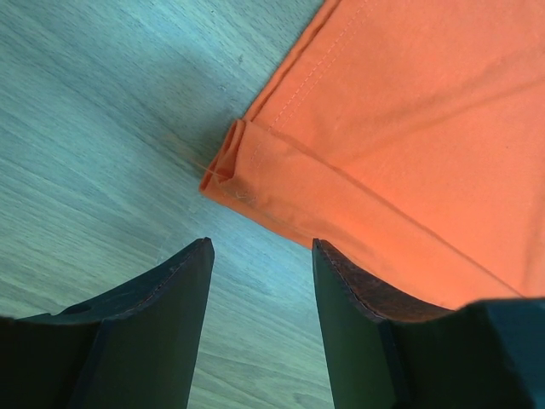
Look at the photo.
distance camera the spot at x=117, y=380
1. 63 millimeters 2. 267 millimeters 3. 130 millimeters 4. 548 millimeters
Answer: 1. 63 millimeters
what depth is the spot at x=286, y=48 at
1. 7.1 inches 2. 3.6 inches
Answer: 1. 7.1 inches
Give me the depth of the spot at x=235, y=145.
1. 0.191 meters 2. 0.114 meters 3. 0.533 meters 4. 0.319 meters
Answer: 1. 0.191 meters
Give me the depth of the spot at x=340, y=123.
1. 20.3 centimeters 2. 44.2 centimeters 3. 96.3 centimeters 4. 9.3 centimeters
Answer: 1. 20.3 centimeters
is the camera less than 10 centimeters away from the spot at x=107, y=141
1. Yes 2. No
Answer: 2. No
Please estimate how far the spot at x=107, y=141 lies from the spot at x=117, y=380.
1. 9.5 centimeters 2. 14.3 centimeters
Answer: 2. 14.3 centimeters
